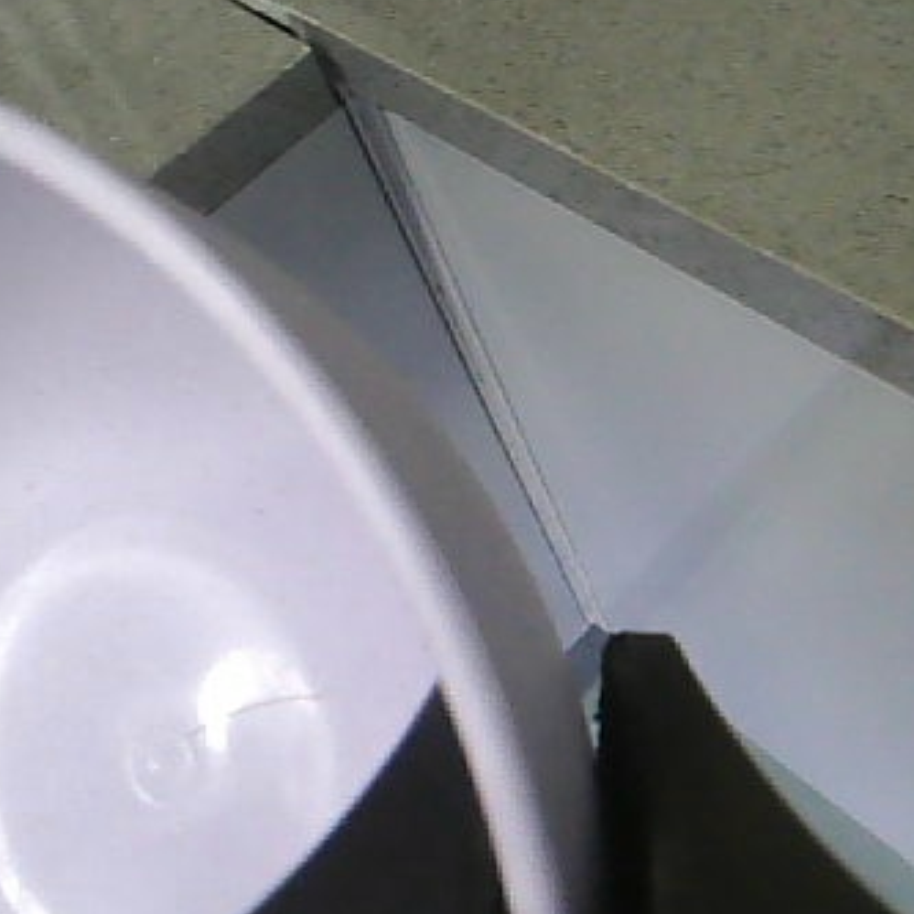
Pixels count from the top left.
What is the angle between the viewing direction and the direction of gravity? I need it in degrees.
~38 deg

